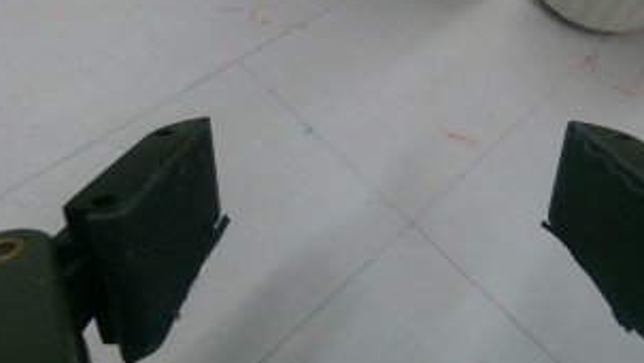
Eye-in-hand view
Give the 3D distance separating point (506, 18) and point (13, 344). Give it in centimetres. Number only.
21
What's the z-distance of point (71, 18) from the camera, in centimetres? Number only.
19
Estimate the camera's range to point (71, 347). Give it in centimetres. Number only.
6
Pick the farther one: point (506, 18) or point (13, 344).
point (506, 18)
